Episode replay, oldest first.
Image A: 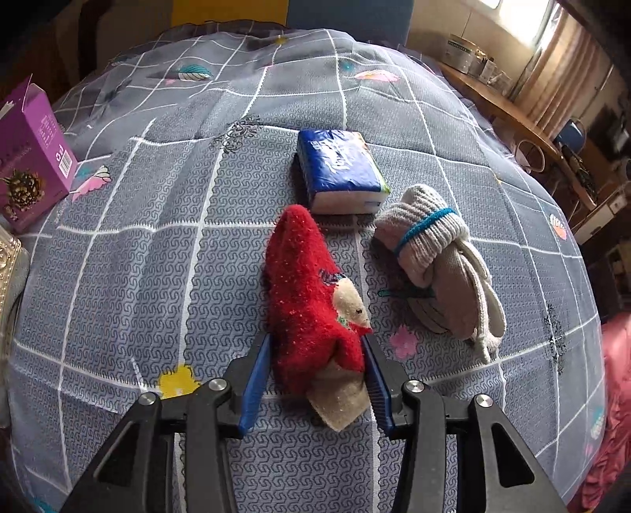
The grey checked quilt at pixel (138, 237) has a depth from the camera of 137 mm.
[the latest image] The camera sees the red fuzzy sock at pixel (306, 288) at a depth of 109 mm.
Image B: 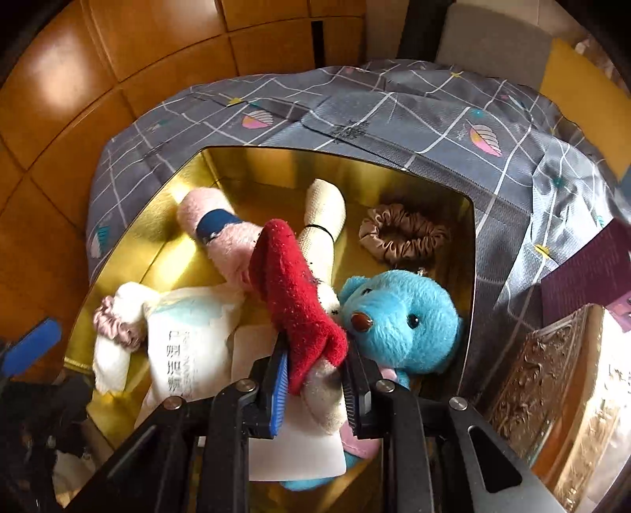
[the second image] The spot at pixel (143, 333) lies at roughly 162 mm from the camera.
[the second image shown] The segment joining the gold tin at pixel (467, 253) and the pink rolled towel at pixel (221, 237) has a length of 174 mm.
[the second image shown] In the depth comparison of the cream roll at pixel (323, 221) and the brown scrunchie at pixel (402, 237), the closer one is the cream roll.
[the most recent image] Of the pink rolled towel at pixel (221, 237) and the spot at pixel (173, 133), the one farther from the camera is the spot at pixel (173, 133).
